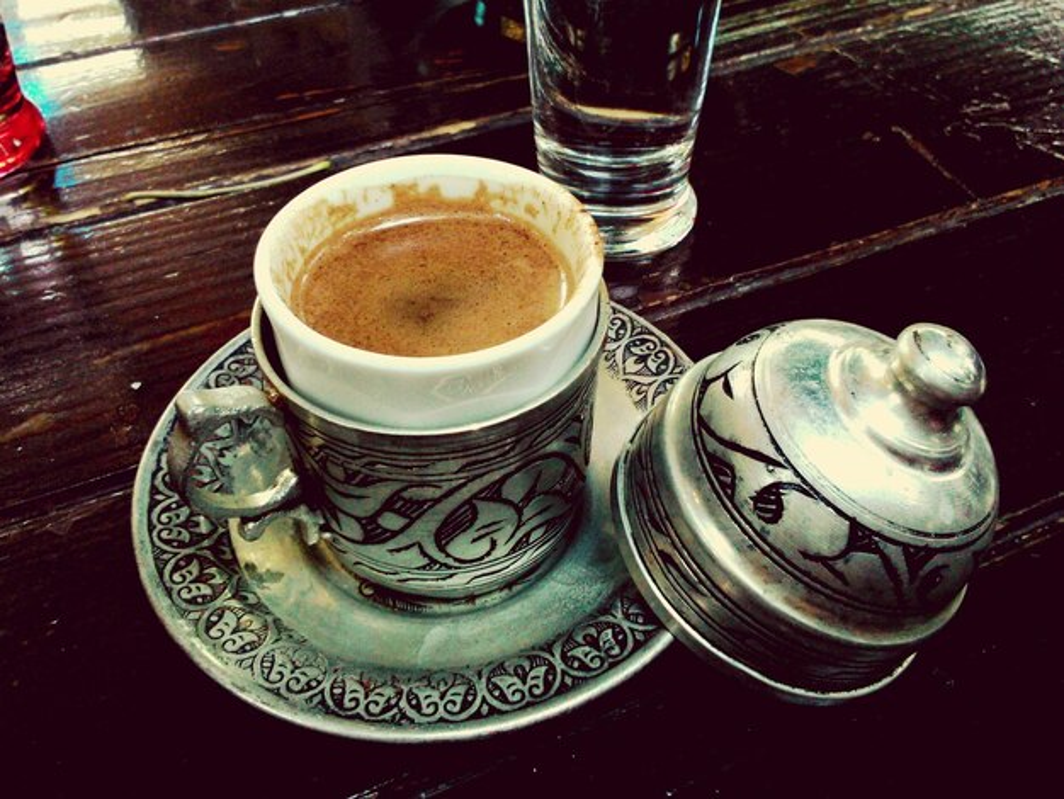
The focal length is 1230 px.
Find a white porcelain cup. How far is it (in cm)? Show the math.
Location: (449, 373)
Edge pixels: (266, 308), (599, 288)
Apparent span = √((599 - 266)² + (308 - 288)²) = 334 px
Physical span ≈ 6.0 cm
Depth = focal length · physical span / apparent span = 1230 · 6.0 / 334 = 22.1 cm
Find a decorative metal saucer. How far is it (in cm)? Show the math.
Location: (383, 638)
Edge pixels: (164, 617), (628, 577)
Apparent span = √((628 - 164)² + (617 - 577)²) = 466 px
Physical span ≈ 9.4 cm
Depth = focal length · physical span / apparent span = 1230 · 9.4 / 466 = 24.8 cm
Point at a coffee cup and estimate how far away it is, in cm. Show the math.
Location: (396, 466)
Edge pixels: (213, 517), (607, 296)
Apparent span = √((607 - 213)² + (517 - 296)²) = 452 px
Physical span ≈ 8.6 cm
Depth = focal length · physical span / apparent span = 1230 · 8.6 / 452 = 23.4 cm
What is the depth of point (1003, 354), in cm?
31.7
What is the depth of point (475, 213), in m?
0.27
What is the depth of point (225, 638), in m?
0.24
